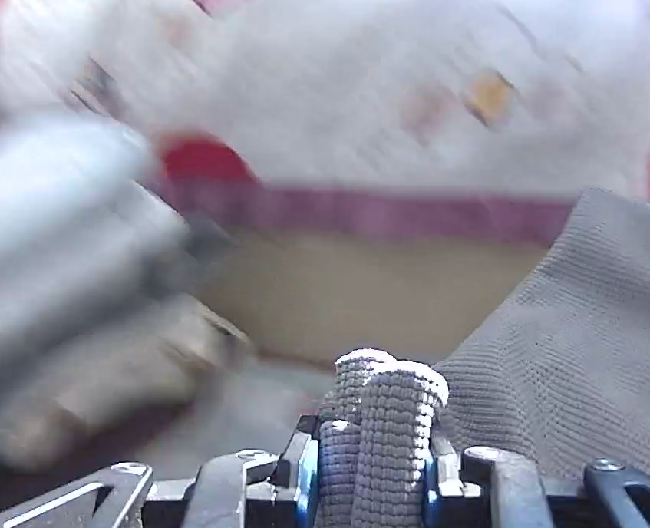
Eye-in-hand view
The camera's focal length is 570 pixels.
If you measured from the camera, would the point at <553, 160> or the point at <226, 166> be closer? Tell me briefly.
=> That would be the point at <553, 160>.
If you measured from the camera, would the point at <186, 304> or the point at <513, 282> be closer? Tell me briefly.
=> That would be the point at <186, 304>.
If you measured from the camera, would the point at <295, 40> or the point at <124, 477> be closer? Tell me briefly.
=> That would be the point at <124, 477>.
